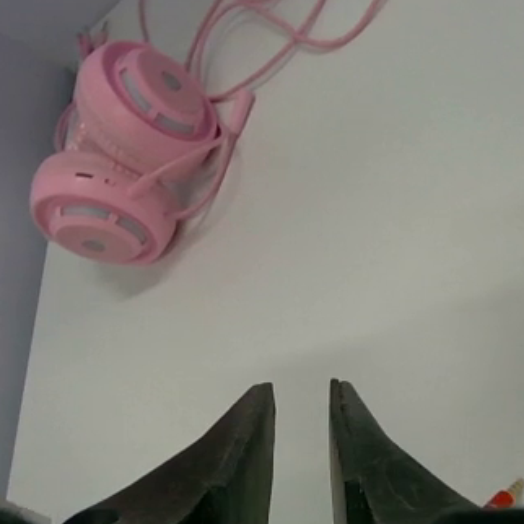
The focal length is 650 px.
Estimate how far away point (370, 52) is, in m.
0.382
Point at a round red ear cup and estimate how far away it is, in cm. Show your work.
Position in the image: (83, 207)
Edges: (35, 177), (166, 243)
Size in pixels = √((166 − 35)² + (243 − 177)²) = 147 px
Physical size ≈ 9.6 cm
Depth = focal length × physical size ÷ size in pixels = 650 × 9.6 ÷ 147 = 42.4 cm
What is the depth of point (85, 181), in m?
0.420
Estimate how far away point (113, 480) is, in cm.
46.7
